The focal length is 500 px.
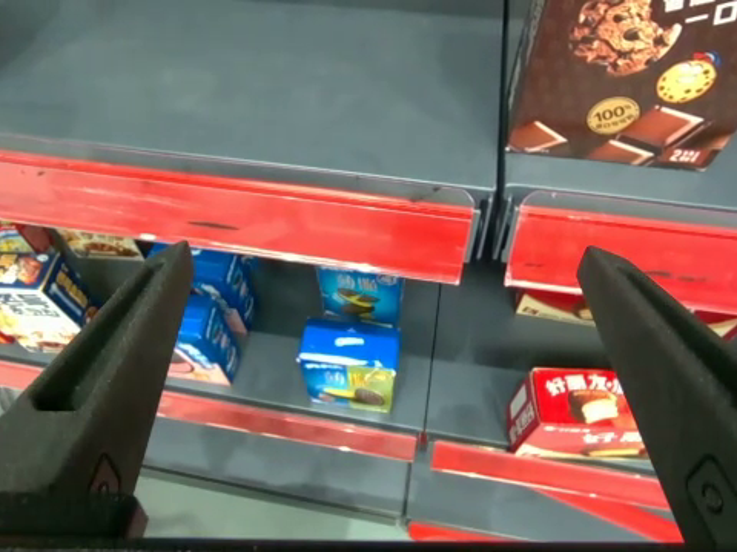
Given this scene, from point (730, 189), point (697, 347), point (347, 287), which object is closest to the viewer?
point (697, 347)

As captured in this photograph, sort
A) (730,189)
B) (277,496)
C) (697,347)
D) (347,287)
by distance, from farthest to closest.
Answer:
(277,496), (347,287), (730,189), (697,347)

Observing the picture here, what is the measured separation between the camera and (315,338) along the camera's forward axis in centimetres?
52.1

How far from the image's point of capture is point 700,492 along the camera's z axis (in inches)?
3.24

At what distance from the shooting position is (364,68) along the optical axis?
295 mm

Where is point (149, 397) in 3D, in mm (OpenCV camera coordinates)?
(-42, 24, 96)

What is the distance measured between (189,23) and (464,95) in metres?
0.18

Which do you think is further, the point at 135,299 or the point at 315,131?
the point at 315,131

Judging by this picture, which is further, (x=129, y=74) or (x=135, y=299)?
(x=129, y=74)

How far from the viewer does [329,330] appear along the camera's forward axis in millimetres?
527

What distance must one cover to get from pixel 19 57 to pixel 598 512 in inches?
36.81

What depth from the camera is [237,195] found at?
0.26 metres

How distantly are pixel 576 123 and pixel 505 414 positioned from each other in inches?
17.66

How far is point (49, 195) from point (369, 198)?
0.17 meters

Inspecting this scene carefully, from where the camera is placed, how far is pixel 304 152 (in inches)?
10.19

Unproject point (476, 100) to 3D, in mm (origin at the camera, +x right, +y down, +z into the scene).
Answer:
(61, -99, 284)

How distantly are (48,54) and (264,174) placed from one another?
0.556 feet

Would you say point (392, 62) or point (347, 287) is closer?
point (392, 62)

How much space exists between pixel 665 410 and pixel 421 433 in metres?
0.54

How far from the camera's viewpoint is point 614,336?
0.11 m

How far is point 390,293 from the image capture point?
0.62 metres

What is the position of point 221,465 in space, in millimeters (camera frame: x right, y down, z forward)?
(-268, 346, 905)

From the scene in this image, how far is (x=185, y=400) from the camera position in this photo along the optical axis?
2.007 feet
